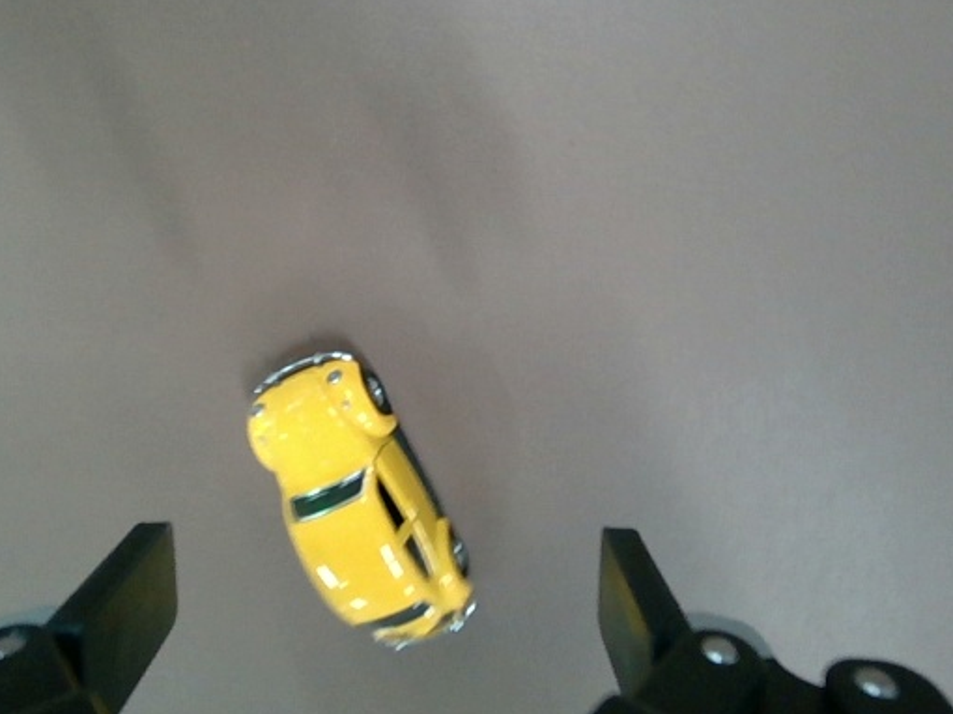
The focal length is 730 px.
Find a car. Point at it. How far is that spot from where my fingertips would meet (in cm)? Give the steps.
Where the fingertips would meet: pixel (394, 542), depth ≈ 16.4 cm
Car: pixel (382, 552), depth ≈ 23.0 cm
Ahead = object depth − fingertip depth = 23.0 − 16.4 = 6.6 cm
Right of the fingertips ≈ -0.8 cm
Down from the fingertips ≈ 2.7 cm
Distance = √(ahead² + right² + down²) = √(6.6² + (-0.8)² + 2.7²) = 7.2 cm
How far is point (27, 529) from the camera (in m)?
0.276
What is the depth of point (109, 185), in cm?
24.4
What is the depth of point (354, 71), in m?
0.229
